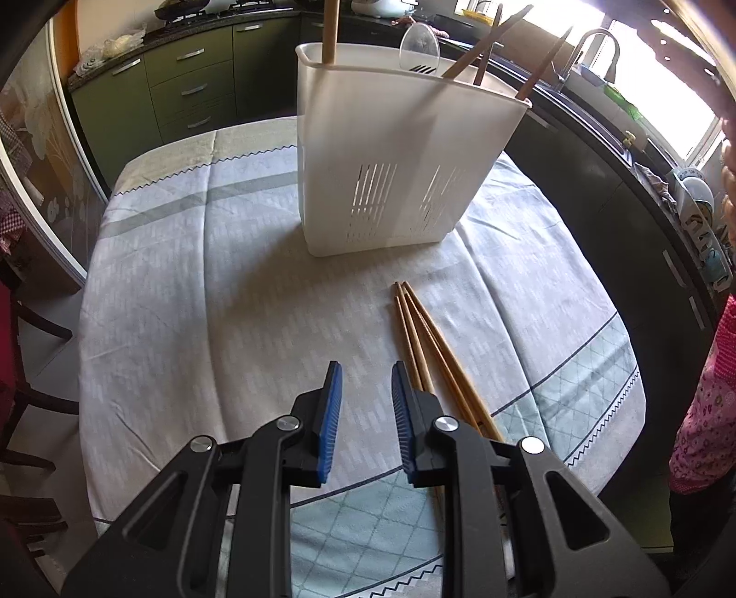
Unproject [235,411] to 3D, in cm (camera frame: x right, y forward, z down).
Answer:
(-8.8, 16.6, 7.4)

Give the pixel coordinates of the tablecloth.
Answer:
(193, 285)

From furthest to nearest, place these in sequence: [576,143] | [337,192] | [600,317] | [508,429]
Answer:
1. [576,143]
2. [600,317]
3. [508,429]
4. [337,192]

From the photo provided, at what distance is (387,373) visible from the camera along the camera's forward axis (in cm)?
19.8

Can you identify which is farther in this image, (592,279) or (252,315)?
(592,279)

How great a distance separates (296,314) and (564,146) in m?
0.866

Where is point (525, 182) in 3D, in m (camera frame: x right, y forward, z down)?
(0.245, 0.359, -0.183)

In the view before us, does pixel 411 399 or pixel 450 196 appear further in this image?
pixel 450 196

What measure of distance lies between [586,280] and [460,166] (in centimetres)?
26.3

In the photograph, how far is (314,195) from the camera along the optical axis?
6.58 inches

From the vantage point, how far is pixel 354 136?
0.132m

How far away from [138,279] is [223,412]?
14.6 centimetres

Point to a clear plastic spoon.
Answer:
[418, 41]

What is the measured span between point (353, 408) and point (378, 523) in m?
0.086

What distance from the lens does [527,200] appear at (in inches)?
13.27

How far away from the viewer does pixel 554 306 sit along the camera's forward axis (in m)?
0.258

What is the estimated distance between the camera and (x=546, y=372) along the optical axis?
0.219 m

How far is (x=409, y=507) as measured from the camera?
15.5 centimetres

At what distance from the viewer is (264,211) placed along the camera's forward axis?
0.247 metres
